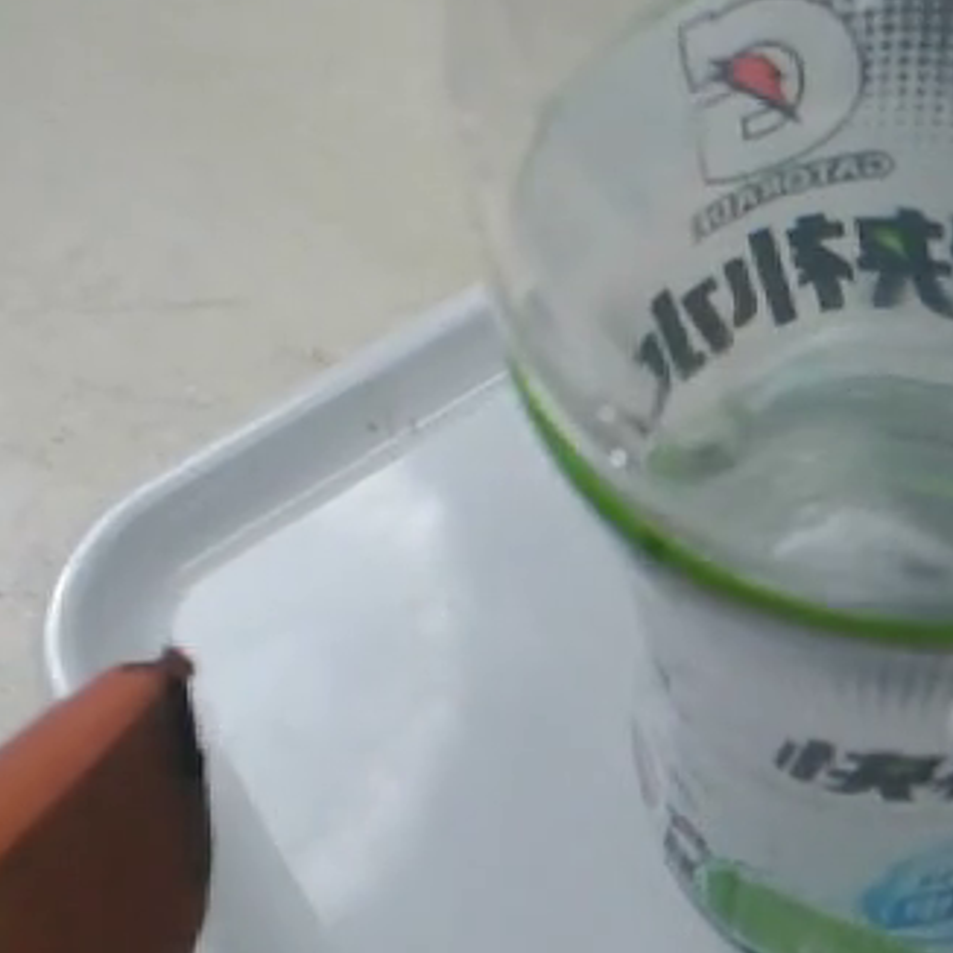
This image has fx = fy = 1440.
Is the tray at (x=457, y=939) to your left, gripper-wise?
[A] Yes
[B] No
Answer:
A
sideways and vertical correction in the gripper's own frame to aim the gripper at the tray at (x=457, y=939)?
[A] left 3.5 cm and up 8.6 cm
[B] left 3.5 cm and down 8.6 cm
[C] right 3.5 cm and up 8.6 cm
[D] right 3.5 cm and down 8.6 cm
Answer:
B
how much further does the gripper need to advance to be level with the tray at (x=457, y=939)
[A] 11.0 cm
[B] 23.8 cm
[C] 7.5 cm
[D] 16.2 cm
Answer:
C
